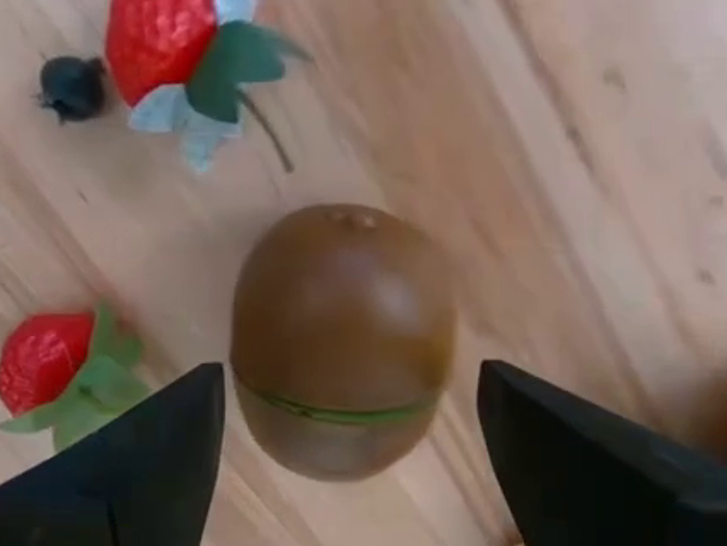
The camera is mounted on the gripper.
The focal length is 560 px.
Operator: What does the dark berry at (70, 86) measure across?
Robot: 1.5 cm.
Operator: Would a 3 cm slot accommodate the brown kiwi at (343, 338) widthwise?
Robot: No.
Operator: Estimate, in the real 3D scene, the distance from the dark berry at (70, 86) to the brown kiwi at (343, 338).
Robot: 8.7 cm.
